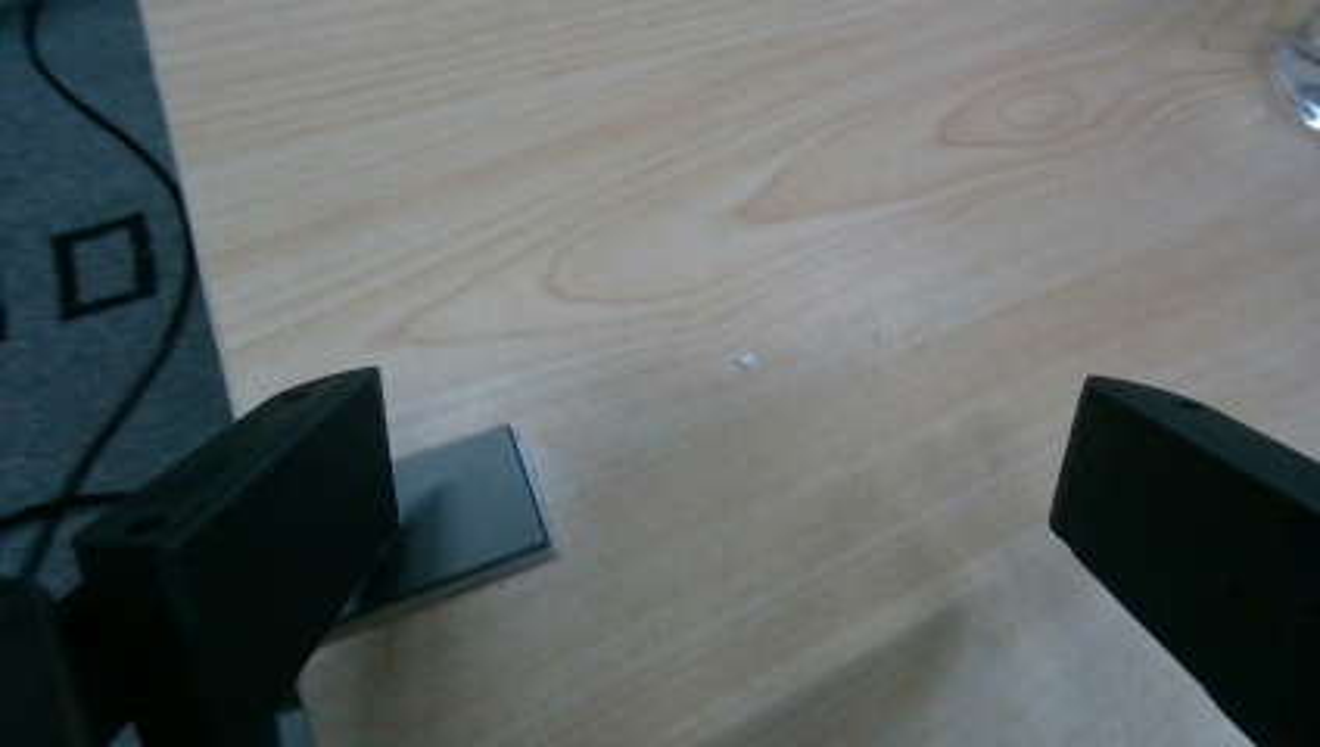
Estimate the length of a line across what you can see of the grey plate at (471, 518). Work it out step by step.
Actual size ≈ 2.3 cm
Edges: (399, 458), (447, 596)
Size in the image = √((447 - 399)² + (596 - 458)²) = 146 px
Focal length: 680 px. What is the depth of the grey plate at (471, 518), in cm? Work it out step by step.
Depth = focal length × actual size / size in the image = 680 × 2.3 / 146 = 10.7 cm
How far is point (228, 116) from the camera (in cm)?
14.6
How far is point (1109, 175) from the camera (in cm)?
15.7
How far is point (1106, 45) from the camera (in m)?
0.183
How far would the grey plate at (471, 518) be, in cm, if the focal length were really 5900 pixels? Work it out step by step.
Depth = focal length × actual size / size in the image = 5900 × 2.3 / 146 = 92.9 cm
